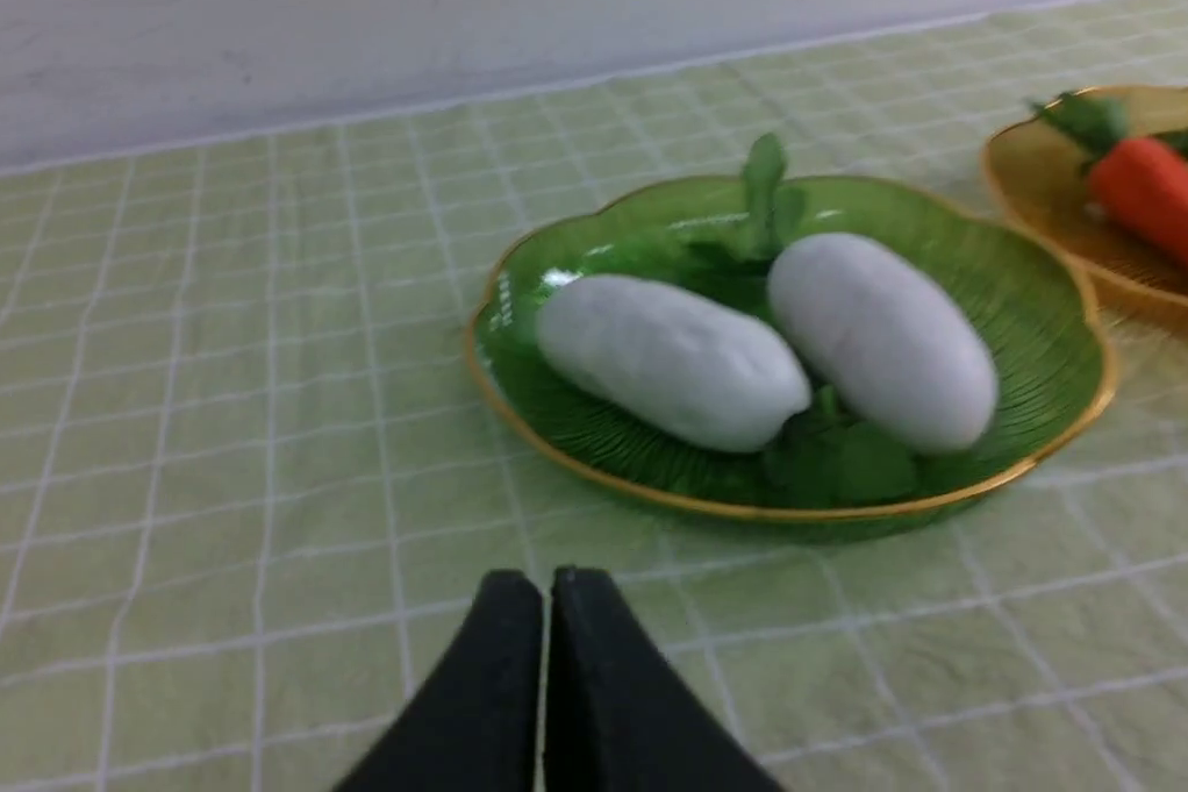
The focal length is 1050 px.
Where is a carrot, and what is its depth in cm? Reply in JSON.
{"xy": [1168, 209], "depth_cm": 47.9}
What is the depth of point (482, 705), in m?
0.09
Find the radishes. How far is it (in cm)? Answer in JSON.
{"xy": [668, 362], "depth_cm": 39.4}
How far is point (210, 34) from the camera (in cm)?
71.2
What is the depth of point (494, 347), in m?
0.44
